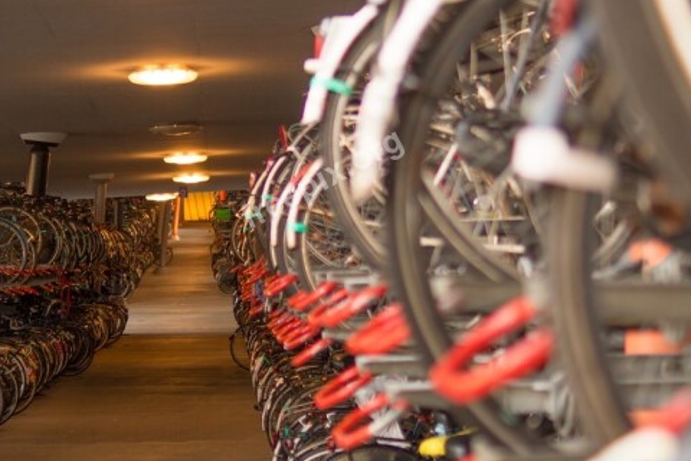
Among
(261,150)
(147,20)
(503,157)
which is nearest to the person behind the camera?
(503,157)

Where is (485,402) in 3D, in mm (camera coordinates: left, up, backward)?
(-199, -244, -1932)

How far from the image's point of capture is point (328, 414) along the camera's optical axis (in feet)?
21.5

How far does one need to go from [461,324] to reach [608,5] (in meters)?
1.59

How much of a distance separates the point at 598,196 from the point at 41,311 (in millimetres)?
14421

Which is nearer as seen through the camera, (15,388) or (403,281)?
(403,281)

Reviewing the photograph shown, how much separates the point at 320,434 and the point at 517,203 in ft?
11.6

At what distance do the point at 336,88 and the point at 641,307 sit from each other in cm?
142

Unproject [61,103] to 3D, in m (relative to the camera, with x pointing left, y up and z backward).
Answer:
(3.31, 1.48, -15.86)

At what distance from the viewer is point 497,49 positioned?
298 centimetres

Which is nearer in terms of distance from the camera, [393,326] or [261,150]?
[393,326]

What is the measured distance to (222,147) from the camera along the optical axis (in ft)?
74.3

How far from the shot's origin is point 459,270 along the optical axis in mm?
2895

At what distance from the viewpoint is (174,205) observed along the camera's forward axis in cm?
5392

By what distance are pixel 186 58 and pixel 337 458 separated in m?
7.98

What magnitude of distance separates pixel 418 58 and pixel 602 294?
0.54m

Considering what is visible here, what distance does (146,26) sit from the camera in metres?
11.3

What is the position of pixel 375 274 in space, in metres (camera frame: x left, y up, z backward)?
(-0.07, -0.10, -3.10)

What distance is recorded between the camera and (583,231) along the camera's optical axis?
1413mm

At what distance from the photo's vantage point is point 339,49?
2667mm

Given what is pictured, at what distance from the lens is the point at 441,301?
6.70ft

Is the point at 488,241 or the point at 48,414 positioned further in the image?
the point at 48,414

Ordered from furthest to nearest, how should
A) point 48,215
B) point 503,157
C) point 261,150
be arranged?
point 261,150, point 48,215, point 503,157
